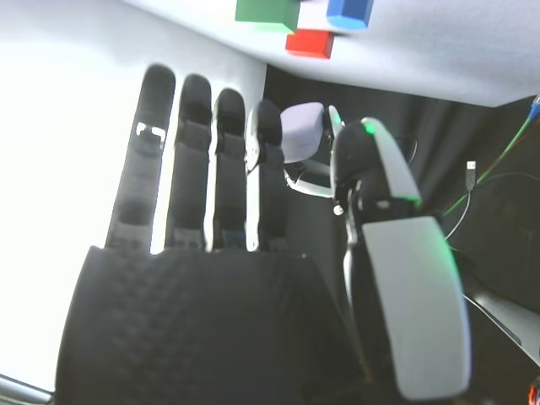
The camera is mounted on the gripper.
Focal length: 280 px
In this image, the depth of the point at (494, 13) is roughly 0.225 meters.
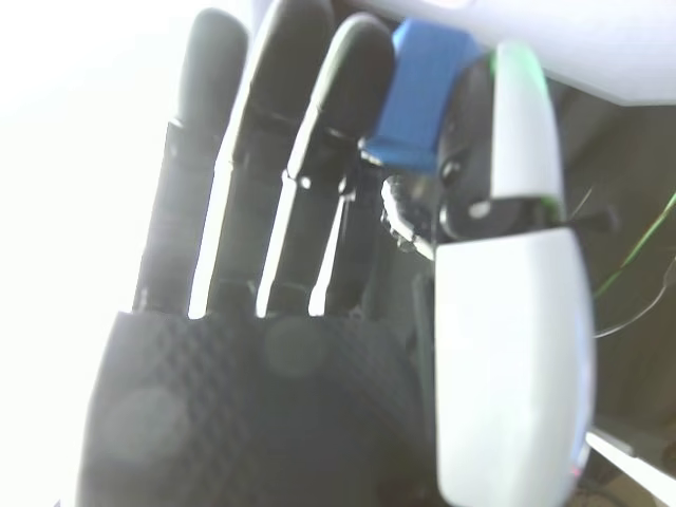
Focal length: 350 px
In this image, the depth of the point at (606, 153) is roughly 0.749 meters.
